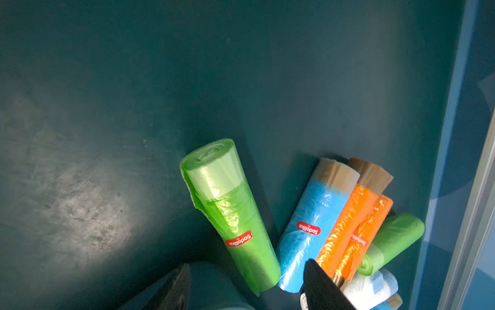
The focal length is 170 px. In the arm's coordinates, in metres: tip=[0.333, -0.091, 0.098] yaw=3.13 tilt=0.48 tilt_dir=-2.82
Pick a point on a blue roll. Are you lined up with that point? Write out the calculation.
Blue roll: at (308, 209)
Going straight down, the gripper lands at: (220, 220)
Error right in the image ≈ 0.102 m
Error up in the image ≈ -0.024 m (as if seen from straight overhead; perspective puts the point's pixel above the landing spot)
Image right, in the arm's axes = (cos(yaw), sin(yaw)) = (cos(3.13), sin(3.13)) = (-1.000, 0.012)
Image up, in the arm's axes = (-sin(yaw), cos(yaw)) = (-0.012, -1.000)
Move = error right × image right + error up × image up = 0.102 × (-1.000, 0.012) + (-0.024) × (-0.012, -1.000) = (-0.102, 0.025) m
New position = tip + move = (0.333, -0.091) + (-0.102, 0.025) = (0.231, -0.066) m
Distance to move = √((-0.102)² + 0.025²) = 0.105 m
Lined up (within 0.02 m)? 0.105 ≥ 0.02, so no
